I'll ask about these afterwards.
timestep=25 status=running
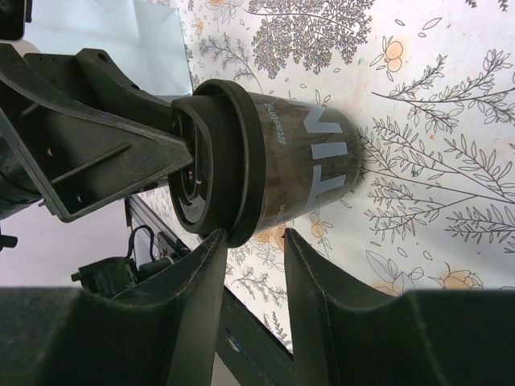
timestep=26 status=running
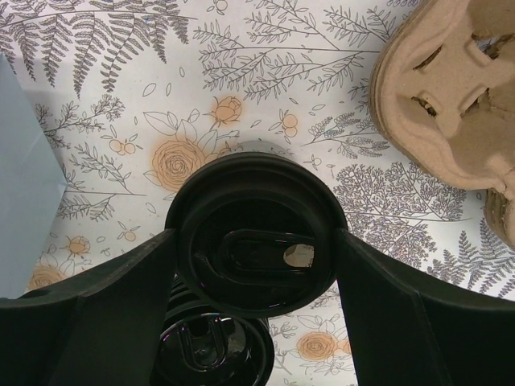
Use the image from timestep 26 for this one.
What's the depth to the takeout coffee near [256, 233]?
approx. 14.6 centimeters

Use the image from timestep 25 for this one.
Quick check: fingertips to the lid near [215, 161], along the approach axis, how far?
approx. 1.7 centimeters

